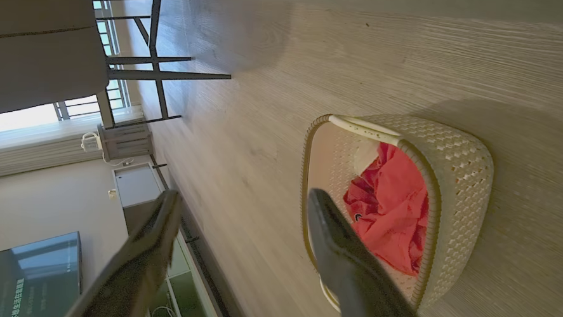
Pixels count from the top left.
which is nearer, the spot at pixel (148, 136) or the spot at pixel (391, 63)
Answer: spot at pixel (391, 63)
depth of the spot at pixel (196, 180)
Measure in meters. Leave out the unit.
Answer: 1.88
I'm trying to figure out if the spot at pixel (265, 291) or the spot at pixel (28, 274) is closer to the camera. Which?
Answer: spot at pixel (265, 291)
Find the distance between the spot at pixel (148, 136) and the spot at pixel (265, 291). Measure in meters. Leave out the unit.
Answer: 2.31
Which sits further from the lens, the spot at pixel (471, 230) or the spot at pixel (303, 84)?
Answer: spot at pixel (303, 84)
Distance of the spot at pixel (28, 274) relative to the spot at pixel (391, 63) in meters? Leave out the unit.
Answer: 2.53
